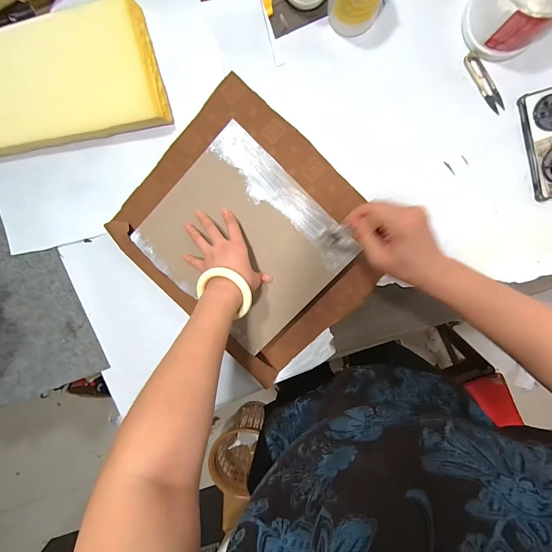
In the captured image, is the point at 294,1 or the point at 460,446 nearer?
the point at 460,446

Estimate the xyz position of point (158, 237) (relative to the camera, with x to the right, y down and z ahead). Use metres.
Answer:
(-0.201, -0.066, 0.545)

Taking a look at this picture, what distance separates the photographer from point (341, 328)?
1.947ft

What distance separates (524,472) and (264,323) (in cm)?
40.8

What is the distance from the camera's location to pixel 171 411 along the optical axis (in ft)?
0.94

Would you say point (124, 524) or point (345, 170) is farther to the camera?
point (345, 170)

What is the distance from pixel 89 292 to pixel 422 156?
65.5 cm

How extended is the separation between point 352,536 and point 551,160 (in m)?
0.62

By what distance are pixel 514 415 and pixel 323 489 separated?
897 mm

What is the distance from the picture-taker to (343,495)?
0.21 meters

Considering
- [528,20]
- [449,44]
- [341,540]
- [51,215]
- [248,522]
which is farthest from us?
[51,215]

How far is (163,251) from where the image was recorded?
1.808 feet

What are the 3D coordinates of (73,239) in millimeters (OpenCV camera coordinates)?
(-391, -70, 616)

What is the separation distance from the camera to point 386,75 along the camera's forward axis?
0.53 m

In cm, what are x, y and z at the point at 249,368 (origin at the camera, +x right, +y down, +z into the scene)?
(-4.8, 16.6, 57.6)

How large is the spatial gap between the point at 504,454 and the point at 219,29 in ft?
2.08

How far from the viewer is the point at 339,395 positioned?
464mm

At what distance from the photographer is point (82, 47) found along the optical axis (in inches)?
20.09

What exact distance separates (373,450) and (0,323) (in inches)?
28.42

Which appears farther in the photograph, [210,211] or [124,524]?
[210,211]

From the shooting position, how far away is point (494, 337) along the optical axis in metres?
0.34

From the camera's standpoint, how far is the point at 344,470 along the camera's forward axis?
231 millimetres

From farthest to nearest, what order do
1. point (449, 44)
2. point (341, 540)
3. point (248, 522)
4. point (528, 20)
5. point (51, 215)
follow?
point (51, 215)
point (449, 44)
point (528, 20)
point (248, 522)
point (341, 540)
